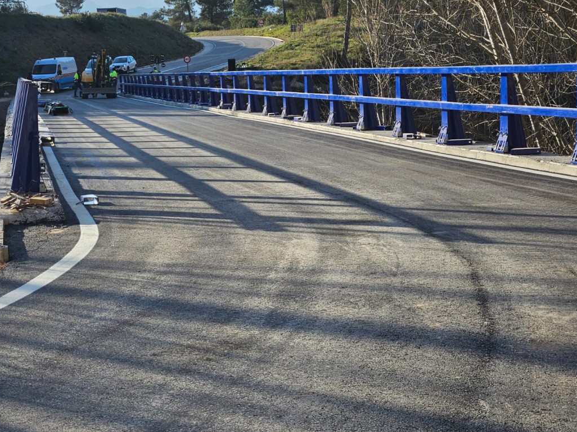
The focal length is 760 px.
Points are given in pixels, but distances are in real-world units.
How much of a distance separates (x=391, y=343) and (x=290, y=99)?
16172 millimetres

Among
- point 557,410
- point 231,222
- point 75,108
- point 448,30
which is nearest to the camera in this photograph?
point 557,410

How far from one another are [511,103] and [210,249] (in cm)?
607

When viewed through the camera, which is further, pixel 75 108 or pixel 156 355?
pixel 75 108

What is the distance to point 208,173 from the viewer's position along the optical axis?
1032cm

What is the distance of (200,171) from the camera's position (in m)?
10.6

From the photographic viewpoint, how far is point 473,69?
36.0 feet

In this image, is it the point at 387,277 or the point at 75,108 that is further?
the point at 75,108

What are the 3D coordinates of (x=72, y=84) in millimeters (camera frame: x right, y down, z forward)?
(-17424, -10605, 61499)

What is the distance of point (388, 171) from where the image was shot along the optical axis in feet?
32.1

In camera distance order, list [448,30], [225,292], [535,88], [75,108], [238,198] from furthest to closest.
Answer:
[75,108]
[448,30]
[535,88]
[238,198]
[225,292]

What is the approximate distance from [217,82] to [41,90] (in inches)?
382

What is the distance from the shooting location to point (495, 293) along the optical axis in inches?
178

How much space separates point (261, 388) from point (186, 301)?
146 cm

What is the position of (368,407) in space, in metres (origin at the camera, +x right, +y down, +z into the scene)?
(0.32, 0.78, 3.11)

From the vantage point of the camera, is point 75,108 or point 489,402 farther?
point 75,108

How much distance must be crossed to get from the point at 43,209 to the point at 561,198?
201 inches

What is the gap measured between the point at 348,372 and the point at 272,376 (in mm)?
349

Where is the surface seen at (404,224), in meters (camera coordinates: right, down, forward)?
(1.00, 0.07, 6.61)

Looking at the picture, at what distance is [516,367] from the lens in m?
3.44

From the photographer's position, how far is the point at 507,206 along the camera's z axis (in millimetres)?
7164

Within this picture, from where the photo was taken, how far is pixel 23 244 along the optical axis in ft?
21.6

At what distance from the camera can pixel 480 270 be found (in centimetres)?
505
